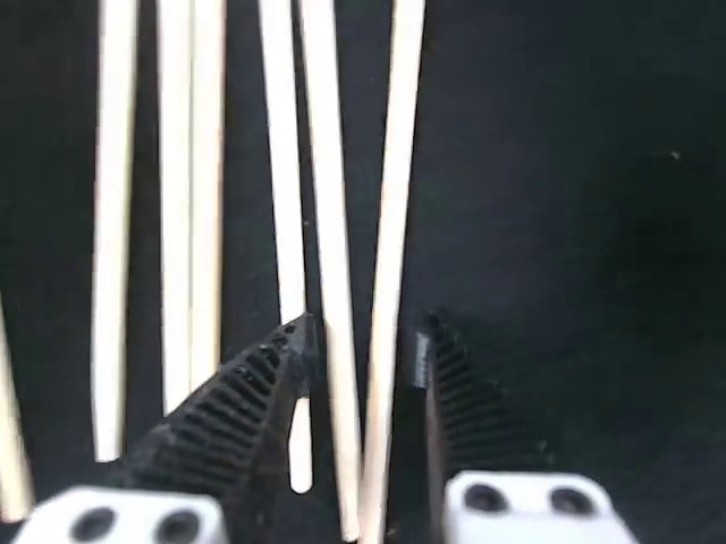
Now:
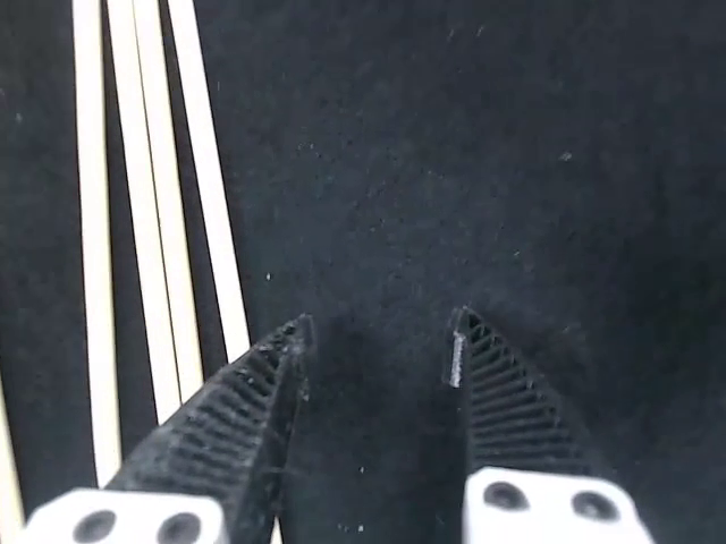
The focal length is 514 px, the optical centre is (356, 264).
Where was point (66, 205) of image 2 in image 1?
[83, 107]
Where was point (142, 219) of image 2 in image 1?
[171, 140]
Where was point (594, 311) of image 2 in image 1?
[638, 327]
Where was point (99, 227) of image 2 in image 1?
[120, 141]
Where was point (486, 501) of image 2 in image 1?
on the gripper
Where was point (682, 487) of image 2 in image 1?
[664, 501]
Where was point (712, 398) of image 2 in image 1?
[722, 428]
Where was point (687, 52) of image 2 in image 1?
out of view
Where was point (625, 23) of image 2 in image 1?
out of view
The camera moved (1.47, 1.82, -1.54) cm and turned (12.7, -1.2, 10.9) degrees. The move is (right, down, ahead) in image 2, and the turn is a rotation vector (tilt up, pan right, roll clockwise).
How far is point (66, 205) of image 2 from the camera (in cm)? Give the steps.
Match in image 1: (83, 107)
Lens distortion: small
Corrected for the turn = (83, 107) rotated by (-12.7, 1.2, -10.9) degrees = (92, 276)
Parallax in y = 276 - 205 = 71 px
Pixels from centre = 276 - 264 = 12 px
Depth = (focal length × move down - pixels from centre × move ahead) / parallax = (514 × 1.82 - 12 × (-1.54)) / 71 = (935.48 - (-18.48)) / 71 = 953.96 / 71 = 13.4 cm
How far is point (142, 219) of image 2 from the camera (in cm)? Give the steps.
Match in image 1: (171, 140)
Lens distortion: small
Corrected for the turn = (171, 140) rotated by (-12.7, 1.2, -10.9) degrees = (178, 291)
Parallax in y = 291 - 219 = 72 px
Pixels from centre = 291 - 264 = 27 px
Depth = (focal length × move down - pixels from centre × move ahead) / parallax = (514 × 1.82 - 27 × (-1.54)) / 72 = (935.48 - (-41.58)) / 72 = 977.06 / 72 = 13.6 cm
